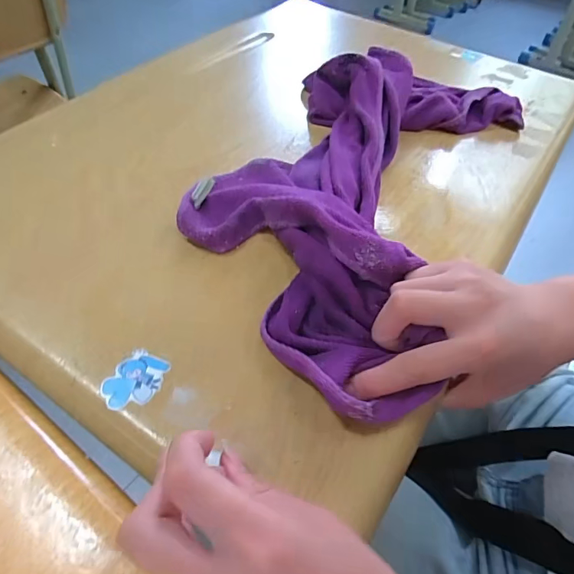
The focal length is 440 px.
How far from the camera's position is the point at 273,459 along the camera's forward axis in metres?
0.22

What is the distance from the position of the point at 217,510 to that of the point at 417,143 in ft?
1.19

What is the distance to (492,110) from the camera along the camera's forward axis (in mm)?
417

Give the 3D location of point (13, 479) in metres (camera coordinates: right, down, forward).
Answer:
(-0.130, 0.091, 0.210)

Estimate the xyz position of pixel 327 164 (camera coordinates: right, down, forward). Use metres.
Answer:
(0.031, -0.092, 0.332)

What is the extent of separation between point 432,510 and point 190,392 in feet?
1.04

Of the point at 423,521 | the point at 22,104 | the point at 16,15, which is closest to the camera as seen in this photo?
the point at 423,521

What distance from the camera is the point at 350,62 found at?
380 millimetres

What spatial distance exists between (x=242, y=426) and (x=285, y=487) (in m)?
0.04

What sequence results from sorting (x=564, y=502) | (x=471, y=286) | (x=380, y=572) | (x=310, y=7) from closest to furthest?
(x=380, y=572) → (x=471, y=286) → (x=564, y=502) → (x=310, y=7)

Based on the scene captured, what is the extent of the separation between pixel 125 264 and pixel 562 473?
364 mm

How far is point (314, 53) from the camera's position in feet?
1.75

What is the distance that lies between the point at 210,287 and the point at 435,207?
190 millimetres

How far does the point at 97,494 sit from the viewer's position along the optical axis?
0.21 m

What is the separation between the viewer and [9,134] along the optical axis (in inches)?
14.82

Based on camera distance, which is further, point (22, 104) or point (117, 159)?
point (22, 104)

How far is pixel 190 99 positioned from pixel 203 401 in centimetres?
29.9

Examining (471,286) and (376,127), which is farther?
(376,127)

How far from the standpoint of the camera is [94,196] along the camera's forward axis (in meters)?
0.33

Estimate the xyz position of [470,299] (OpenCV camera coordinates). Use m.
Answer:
(0.097, 0.007, 0.234)

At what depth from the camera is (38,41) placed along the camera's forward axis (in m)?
0.93

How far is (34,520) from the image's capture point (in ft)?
0.65
